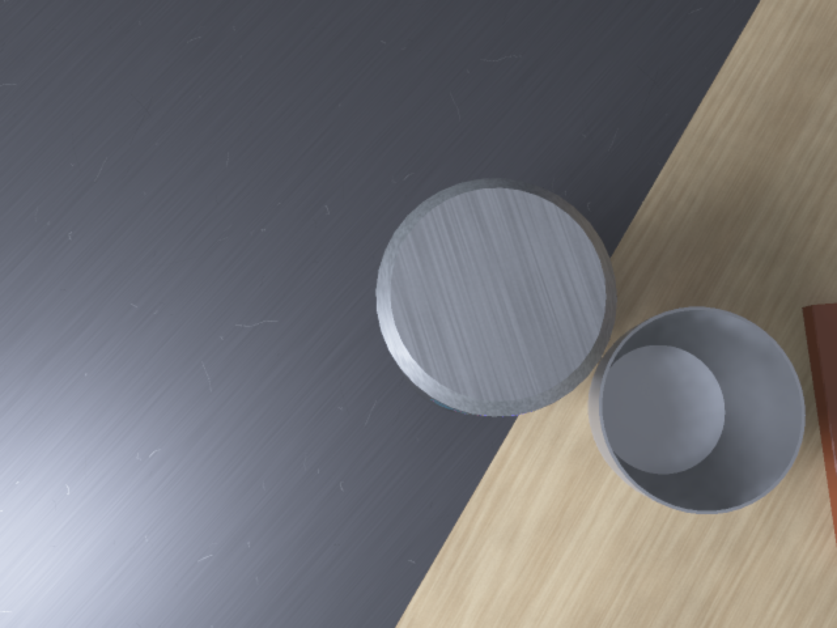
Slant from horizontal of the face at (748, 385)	75 degrees
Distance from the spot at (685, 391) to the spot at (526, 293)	0.142 metres
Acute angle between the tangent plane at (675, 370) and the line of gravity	90 degrees
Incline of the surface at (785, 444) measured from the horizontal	88 degrees
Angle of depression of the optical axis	83 degrees
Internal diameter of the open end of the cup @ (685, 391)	0.070 metres
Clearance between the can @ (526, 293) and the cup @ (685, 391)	0.015 metres
